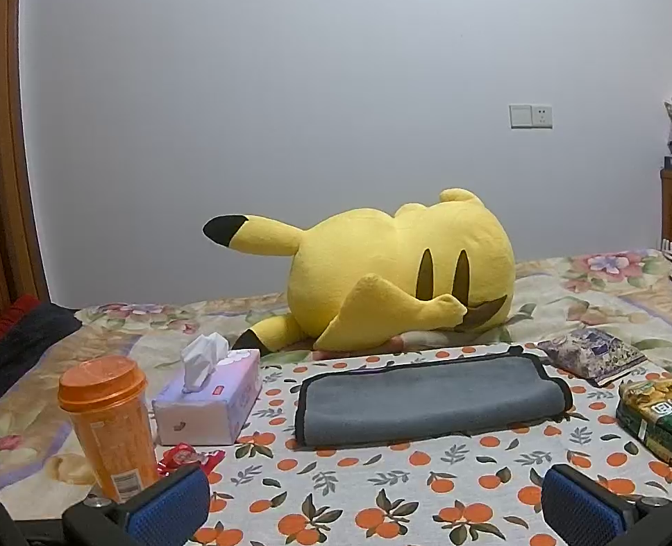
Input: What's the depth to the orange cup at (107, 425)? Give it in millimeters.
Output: The depth is 389 millimeters.
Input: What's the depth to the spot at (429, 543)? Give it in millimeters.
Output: The depth is 350 millimeters.
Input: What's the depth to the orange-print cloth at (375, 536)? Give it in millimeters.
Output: The depth is 367 millimeters.
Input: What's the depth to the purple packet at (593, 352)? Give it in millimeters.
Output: The depth is 612 millimeters.
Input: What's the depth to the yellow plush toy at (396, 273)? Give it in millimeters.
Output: The depth is 827 millimeters.
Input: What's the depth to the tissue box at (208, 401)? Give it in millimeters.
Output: The depth is 529 millimeters.
